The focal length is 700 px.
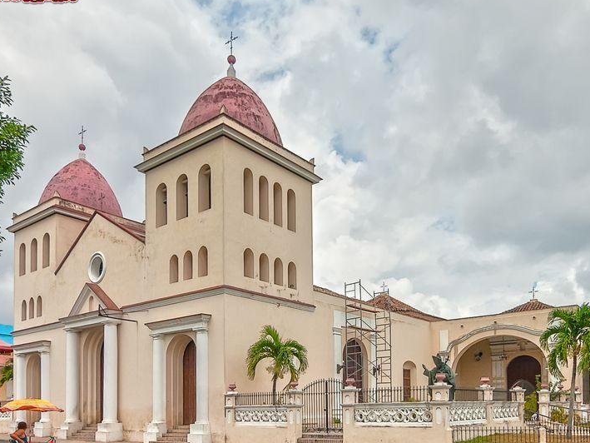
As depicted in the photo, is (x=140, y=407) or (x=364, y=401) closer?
(x=364, y=401)

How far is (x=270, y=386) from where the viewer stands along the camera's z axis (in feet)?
84.5

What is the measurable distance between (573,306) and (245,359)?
1593cm

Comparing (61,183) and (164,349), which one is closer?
(164,349)

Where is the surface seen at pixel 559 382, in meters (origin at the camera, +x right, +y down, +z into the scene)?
(11.68, 7.11, 30.35)

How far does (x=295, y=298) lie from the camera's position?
28.0m

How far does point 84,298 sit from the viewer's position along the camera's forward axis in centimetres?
3010

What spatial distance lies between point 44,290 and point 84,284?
4.06m

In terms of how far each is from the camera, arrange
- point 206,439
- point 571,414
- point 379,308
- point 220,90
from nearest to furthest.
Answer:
1. point 571,414
2. point 206,439
3. point 220,90
4. point 379,308

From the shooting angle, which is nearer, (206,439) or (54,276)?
(206,439)

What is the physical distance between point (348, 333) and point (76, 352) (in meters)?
11.8

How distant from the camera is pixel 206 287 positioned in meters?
25.0

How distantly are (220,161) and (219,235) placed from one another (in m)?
2.70

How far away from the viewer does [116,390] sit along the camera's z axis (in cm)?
2806

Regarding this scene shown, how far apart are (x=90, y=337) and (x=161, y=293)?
240 inches

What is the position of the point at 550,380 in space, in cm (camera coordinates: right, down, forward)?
(1165, 726, 3137)

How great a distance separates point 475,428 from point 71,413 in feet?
59.7

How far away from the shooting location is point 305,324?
28.2 meters

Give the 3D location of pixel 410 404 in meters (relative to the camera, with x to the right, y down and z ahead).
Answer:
(3.15, 4.97, 18.86)

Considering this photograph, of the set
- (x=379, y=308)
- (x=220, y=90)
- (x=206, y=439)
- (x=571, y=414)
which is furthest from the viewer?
(x=379, y=308)

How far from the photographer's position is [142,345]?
90.5 ft

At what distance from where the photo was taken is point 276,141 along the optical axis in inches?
1143

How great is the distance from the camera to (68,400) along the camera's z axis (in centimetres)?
2985
